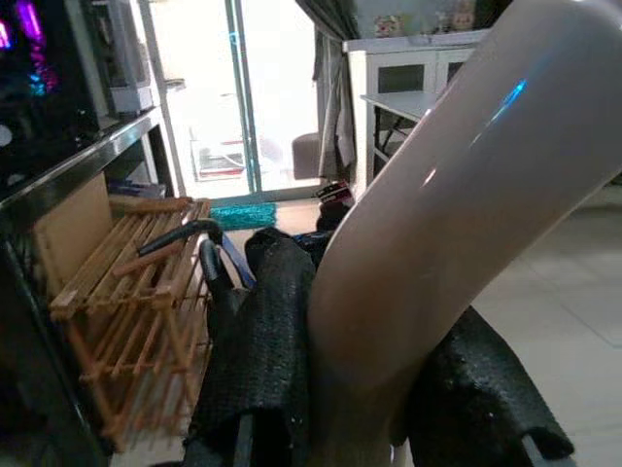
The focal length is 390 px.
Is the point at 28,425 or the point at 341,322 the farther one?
the point at 28,425

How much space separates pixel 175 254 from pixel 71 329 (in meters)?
0.278

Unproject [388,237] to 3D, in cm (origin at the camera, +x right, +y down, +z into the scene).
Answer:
(1.1, 0.2, 5.8)

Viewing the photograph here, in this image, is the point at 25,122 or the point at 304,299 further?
the point at 25,122

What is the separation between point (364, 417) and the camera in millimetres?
66

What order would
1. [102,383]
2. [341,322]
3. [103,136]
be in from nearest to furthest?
[341,322]
[102,383]
[103,136]

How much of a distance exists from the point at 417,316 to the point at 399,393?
15 millimetres

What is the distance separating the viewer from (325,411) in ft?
0.220

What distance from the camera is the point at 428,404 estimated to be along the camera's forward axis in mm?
61

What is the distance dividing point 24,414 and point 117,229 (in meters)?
0.483

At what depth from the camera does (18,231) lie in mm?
720

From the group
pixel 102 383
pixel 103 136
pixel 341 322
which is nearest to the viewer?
pixel 341 322

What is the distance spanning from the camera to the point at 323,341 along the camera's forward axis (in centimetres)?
6.3

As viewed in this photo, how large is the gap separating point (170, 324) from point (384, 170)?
0.847m

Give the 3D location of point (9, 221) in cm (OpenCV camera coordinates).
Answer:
(-53.9, -0.8, 69.8)

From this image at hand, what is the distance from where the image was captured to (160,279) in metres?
0.871

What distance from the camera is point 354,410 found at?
0.216 ft

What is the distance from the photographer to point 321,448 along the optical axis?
7.1 centimetres

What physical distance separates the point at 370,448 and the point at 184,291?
893mm

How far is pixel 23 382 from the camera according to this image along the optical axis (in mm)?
752

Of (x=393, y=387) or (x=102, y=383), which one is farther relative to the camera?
(x=102, y=383)

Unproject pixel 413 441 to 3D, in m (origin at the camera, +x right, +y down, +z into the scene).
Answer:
(0.018, 0.037, 0.068)

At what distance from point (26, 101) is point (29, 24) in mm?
256
